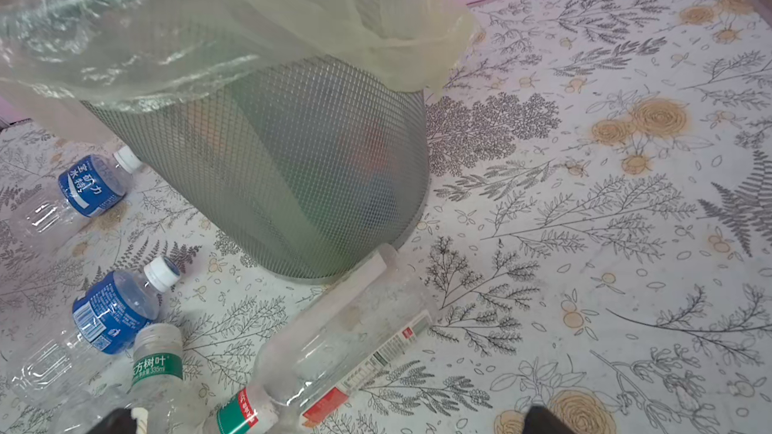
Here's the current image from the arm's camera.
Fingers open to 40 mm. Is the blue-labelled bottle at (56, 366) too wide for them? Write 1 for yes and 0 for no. 1
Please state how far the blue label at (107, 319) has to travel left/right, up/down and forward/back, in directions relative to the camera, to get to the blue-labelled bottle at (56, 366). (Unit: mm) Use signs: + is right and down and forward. -43, +38, -5
